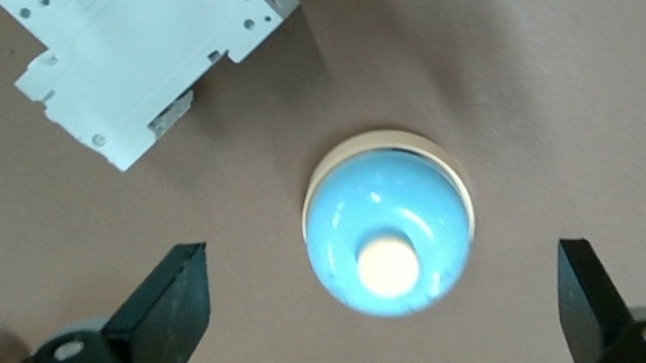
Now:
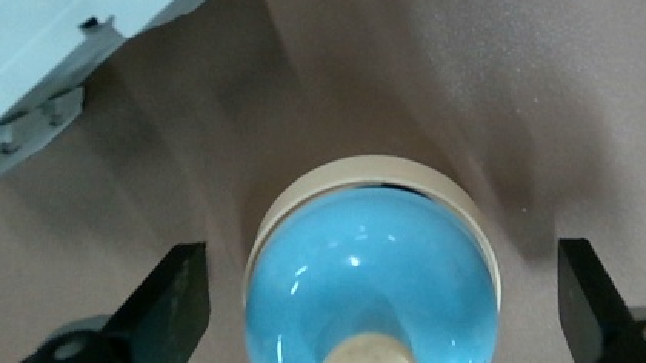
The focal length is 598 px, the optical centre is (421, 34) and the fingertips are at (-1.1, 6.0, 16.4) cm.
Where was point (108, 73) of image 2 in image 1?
[207, 79]
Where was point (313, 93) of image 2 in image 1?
[343, 88]
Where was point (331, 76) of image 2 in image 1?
[356, 76]
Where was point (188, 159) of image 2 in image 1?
[263, 133]
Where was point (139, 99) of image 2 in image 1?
[228, 95]
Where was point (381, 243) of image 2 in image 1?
[394, 187]
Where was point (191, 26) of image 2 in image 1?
[261, 47]
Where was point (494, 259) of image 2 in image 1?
[469, 198]
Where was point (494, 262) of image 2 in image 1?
[469, 200]
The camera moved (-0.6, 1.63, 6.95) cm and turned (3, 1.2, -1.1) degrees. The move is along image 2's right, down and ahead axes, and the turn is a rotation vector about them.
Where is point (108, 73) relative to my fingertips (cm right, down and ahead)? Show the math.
In image 1: (207, 79)
Lens distortion: small
Corrected for the turn = (207, 79) rotated by (-3, -1.2, 1.1) degrees = (190, 107)
Parallax in x = 190 - 108 = 82 px
Pixels from centre = 190 - 421 = -231 px
Depth = (focal length · move right - pixels from centre · move ahead) / parallax = (598 · (-0.6) - (-231) · 6.95) / 82 = (-358.8 - (-1605.45)) / 82 = 1246.65 / 82 = 15.2 cm
Right of the camera = (x - centre x) · depth / focal length = (108 - 421) · 15.2 / 598 = -8.0 cm
Down from the camera = (y - centre y) · depth / focal length = (73 - 34) · 15.2 / 598 = 1.0 cm
From the fingertips = (right, down, depth) - fingertips = (-8.0, 1.0, 15.2) - (-1.1, 6.0, 16.4) = (-6.9, -5.0, -1.2) cm
If I closed now, would that point be between the fingertips? no
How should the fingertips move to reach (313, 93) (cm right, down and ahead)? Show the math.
In image 1: (343, 88)
Lens distortion: small
Corrected for the turn = (343, 88) rotated by (-3, -1.2, 1.1) degrees = (328, 118)
Parallax in y = 118 - 93 = 25 px
Pixels from centre = 118 - 34 = 84 px
Depth = (focal length · move down - pixels from centre · move ahead) / parallax = (598 · 1.63 - 84 · 6.95) / 25 = (974.74 - 583.8) / 25 = 390.94 / 25 = 15.6 cm
Right of the camera = (x - centre x) · depth / focal length = (313 - 421) · 15.6 / 598 = -2.8 cm
Down from the camera = (y - centre y) · depth / focal length = (93 - 34) · 15.6 / 598 = 1.5 cm
From the fingertips = (right, down, depth) - fingertips = (-2.8, 1.5, 15.6) - (-1.1, 6.0, 16.4) = (-1.7, -4.5, -0.8) cm
If I closed now, would that point be between the fingertips? no
